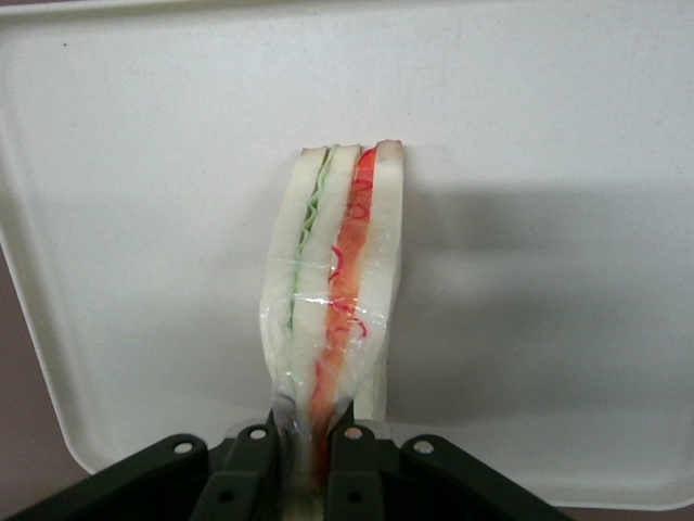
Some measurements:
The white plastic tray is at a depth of 21.4 cm.
